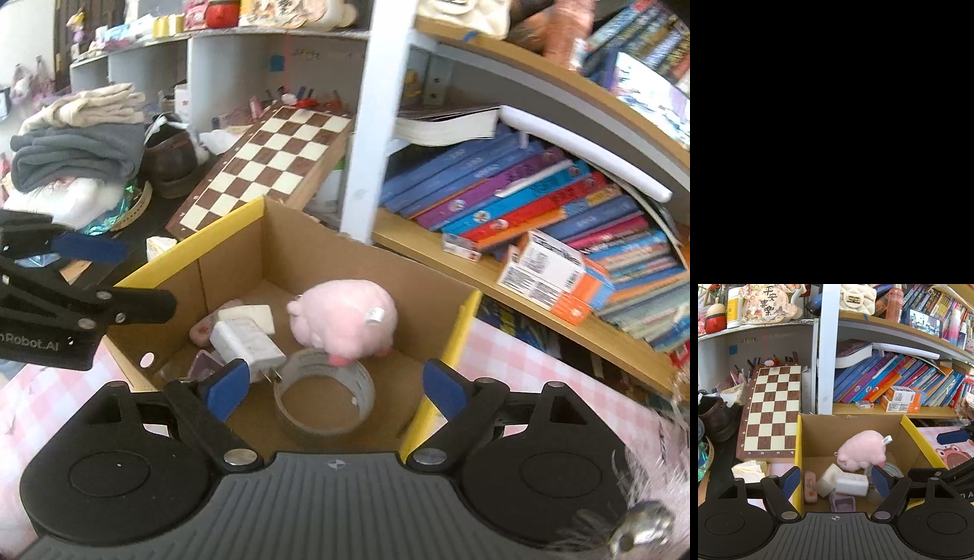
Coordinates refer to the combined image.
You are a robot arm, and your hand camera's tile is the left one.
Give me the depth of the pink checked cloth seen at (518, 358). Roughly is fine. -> Approx. 36 centimeters
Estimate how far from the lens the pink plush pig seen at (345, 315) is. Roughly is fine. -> Approx. 26 centimeters
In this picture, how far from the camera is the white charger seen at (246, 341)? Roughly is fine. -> Approx. 24 centimeters
